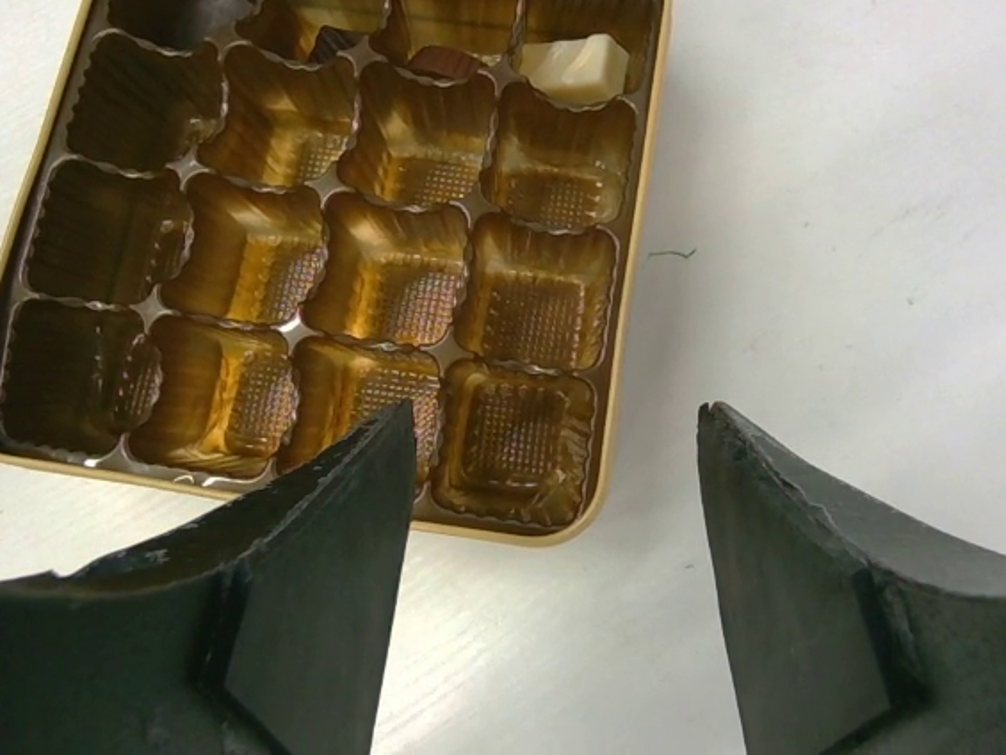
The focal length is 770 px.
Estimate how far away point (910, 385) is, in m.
0.261
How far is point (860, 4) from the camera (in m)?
0.292
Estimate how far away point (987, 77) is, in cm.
28.4
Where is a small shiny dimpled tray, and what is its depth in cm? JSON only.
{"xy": [328, 219], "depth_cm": 22.2}
